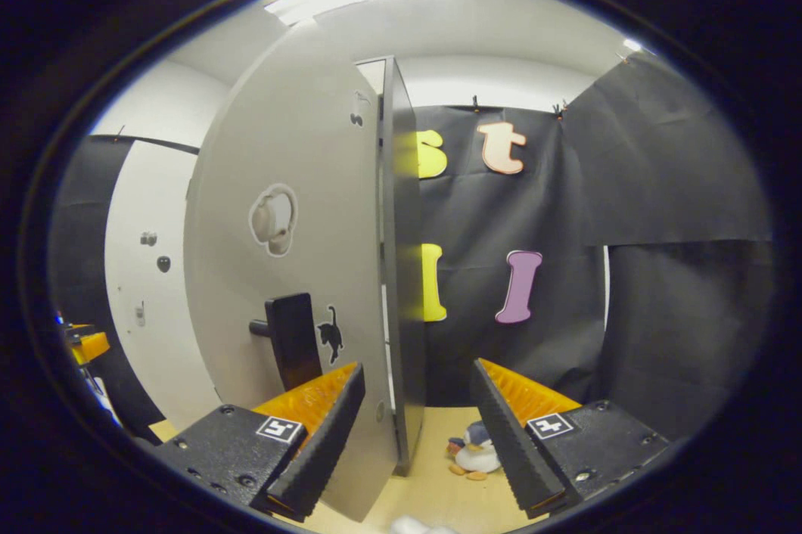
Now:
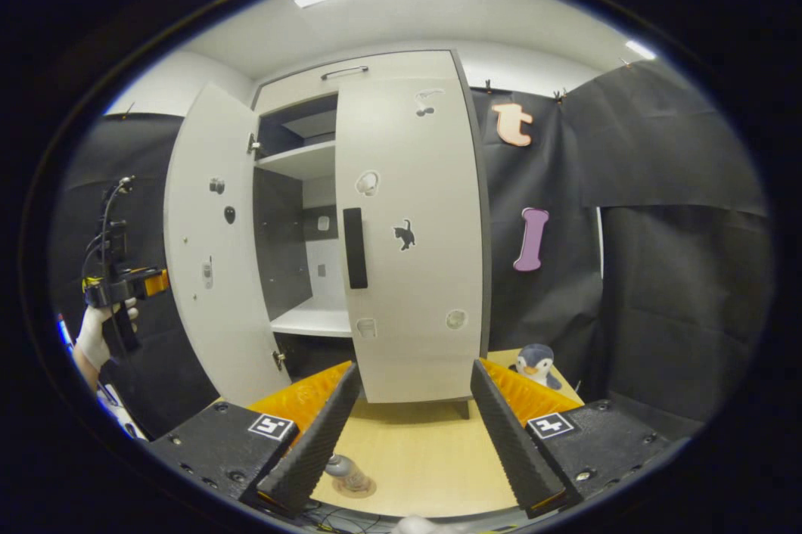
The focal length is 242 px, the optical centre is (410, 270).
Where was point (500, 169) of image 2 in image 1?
[485, 203]
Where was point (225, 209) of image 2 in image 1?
[158, 259]
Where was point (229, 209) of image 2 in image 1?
[163, 258]
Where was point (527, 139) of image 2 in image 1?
[518, 165]
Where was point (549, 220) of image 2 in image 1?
[543, 264]
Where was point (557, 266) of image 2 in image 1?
[552, 316]
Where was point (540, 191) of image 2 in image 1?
[534, 229]
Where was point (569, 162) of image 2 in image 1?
[570, 191]
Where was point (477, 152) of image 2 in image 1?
[383, 193]
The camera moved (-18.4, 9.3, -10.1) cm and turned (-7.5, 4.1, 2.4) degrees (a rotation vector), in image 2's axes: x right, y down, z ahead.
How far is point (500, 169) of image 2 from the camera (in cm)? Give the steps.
Same point in image 1: (485, 203)
Lens distortion: too large to triangulate
Estimated depth ~ 89.7 cm
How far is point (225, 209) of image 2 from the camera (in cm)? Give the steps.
Same point in image 1: (158, 259)
Lens distortion: too large to triangulate
Estimated depth ~ 36.1 cm
